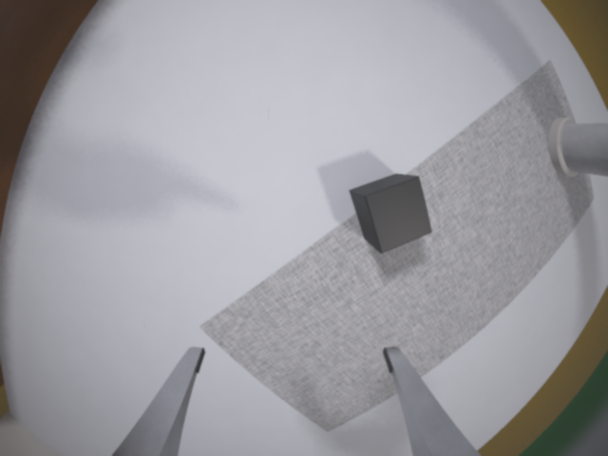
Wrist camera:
end effector to the block axial	10.7 cm
sideways and up-down TCP shift to the block	right: 8.2 cm; up: 4.4 cm
Fingers up or down in cam image for the spot at [387, 389]	down
left/right shift for the spot at [45, 339]	left: 40.4 cm
end effector move to the spot at [291, 436] (L/R, U/D, F/B)	left: 1.1 cm; down: 31.7 cm; forward: 10.4 cm
